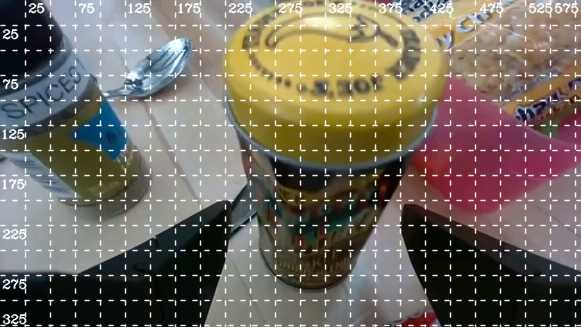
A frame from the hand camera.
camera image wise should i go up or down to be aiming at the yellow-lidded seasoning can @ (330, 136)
up
